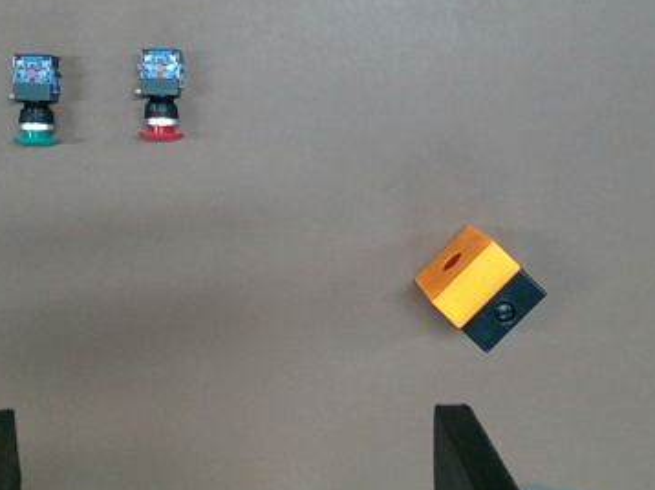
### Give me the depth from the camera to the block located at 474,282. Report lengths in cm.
58.0 cm.

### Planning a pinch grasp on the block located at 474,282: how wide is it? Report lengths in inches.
3.5 in.

